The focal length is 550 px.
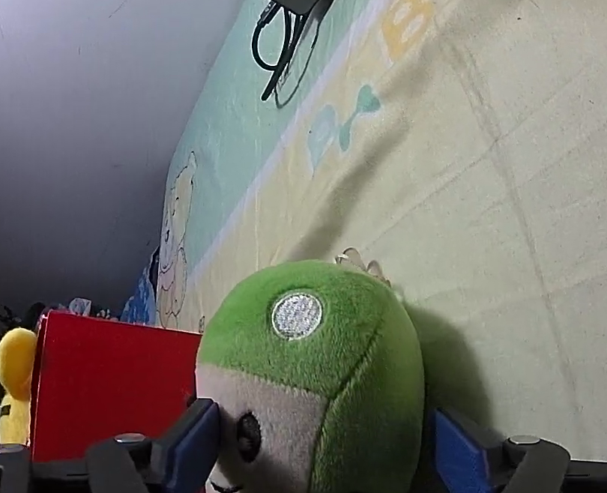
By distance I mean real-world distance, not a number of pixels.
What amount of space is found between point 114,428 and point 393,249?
0.536 ft

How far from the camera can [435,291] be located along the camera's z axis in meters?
0.19

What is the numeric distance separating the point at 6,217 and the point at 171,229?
39.2 cm

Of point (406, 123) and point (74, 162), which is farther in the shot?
point (74, 162)

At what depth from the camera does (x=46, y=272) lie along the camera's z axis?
1.00 m

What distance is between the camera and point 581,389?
12.4 centimetres

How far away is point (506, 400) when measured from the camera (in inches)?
5.80

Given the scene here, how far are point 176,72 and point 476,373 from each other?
57.7cm

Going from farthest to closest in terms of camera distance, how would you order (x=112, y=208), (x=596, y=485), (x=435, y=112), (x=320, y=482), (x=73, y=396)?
(x=112, y=208) → (x=73, y=396) → (x=435, y=112) → (x=320, y=482) → (x=596, y=485)

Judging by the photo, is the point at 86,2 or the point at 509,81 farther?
the point at 86,2

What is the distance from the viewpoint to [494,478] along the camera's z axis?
0.09 metres

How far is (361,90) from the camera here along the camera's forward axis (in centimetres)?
26.9

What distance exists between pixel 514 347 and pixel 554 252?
2.9 cm

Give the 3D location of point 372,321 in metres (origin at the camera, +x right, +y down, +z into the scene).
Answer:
(0.015, 0.017, 0.124)

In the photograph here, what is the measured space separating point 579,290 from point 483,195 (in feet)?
0.17

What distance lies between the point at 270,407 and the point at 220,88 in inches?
19.68

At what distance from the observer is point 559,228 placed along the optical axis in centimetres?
14.2

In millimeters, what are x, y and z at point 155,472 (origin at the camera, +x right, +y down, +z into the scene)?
(-26, 39, 90)

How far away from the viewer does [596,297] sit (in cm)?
12.6

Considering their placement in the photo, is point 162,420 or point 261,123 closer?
point 162,420

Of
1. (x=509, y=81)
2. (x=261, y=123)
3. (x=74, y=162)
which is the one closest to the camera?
(x=509, y=81)

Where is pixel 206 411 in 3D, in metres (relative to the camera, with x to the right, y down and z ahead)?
(-0.022, 0.037, 0.122)

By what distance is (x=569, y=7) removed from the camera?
0.15 metres
